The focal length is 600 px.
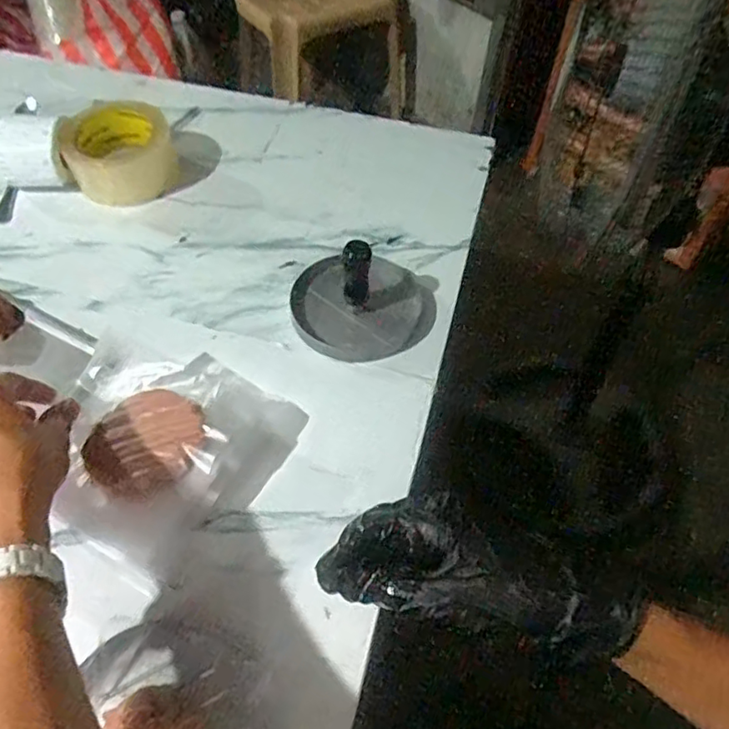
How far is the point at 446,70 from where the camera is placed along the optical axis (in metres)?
1.567

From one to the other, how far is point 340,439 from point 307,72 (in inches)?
60.66

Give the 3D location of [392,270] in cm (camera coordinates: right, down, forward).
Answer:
(2.5, -8.4, 53.9)

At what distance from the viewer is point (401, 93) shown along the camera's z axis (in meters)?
1.662

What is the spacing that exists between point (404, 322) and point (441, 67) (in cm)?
132.7

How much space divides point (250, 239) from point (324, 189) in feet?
0.325

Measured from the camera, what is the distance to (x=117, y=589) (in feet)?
1.207

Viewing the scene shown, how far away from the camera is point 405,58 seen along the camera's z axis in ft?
5.041

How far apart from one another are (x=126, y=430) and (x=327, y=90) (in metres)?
1.590

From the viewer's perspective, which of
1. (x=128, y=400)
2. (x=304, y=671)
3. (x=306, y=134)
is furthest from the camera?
(x=306, y=134)

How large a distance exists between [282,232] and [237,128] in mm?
173

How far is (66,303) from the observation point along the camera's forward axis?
508 mm

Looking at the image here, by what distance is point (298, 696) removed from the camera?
341 millimetres

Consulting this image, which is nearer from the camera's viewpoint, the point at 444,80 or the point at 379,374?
the point at 379,374

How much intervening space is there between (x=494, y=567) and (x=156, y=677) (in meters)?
0.203

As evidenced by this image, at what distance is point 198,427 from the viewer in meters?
0.396

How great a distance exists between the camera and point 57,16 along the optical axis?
1482 mm

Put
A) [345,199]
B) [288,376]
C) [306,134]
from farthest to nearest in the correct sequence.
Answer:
[306,134]
[345,199]
[288,376]

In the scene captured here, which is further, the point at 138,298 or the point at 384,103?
the point at 384,103

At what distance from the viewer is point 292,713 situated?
33.6 cm

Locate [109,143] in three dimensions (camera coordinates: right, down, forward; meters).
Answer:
(-0.249, -0.216, 0.586)

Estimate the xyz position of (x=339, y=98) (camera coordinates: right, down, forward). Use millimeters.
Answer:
(-72, -782, 1767)

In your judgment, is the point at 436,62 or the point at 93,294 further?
the point at 436,62
